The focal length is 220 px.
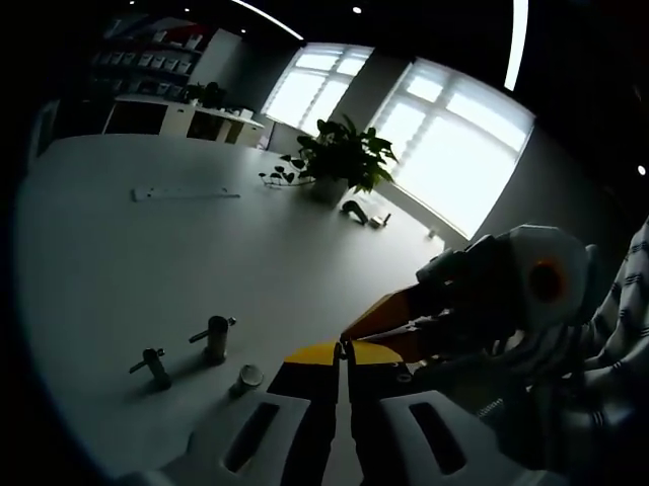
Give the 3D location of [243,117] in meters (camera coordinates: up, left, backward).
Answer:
(2.134, 1.557, -2.794)

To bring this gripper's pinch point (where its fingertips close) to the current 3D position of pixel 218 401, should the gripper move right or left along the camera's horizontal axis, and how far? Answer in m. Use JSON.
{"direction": "left", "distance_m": 0.123}

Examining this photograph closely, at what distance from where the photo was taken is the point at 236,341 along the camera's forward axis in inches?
8.58

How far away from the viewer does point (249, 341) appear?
22.9 centimetres

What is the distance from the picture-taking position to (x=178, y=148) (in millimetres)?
577

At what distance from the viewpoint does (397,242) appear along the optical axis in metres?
0.90

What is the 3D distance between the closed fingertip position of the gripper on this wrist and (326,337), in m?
0.20

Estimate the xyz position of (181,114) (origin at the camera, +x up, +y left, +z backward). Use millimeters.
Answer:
(1565, 1853, -1630)

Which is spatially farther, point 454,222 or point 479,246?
point 454,222

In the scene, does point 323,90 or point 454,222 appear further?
point 323,90

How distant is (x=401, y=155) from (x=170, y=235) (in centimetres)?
251.6

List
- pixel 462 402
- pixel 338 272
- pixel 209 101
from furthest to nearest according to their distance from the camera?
pixel 209 101
pixel 338 272
pixel 462 402

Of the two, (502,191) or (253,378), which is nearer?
(253,378)

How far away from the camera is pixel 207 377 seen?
16.1cm

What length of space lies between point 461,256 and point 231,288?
0.942 feet

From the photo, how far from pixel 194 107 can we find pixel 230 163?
216.1cm

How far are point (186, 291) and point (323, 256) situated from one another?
1.029 feet

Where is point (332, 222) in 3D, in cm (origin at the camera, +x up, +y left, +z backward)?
(8.5, 2.2, -70.0)

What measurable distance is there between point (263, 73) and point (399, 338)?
503.8 cm

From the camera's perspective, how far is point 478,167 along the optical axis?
1904 mm

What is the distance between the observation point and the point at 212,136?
2880 mm

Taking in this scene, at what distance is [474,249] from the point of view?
132 millimetres

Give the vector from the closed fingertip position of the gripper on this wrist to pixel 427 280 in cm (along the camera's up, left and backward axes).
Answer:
(3.7, -5.4, -1.5)

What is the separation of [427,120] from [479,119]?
0.65 m

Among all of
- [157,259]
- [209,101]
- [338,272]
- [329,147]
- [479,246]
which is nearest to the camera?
[479,246]

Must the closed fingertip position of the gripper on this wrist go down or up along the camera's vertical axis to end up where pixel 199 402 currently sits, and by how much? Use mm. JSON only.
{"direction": "down", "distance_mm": 91}

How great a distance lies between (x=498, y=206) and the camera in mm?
1847
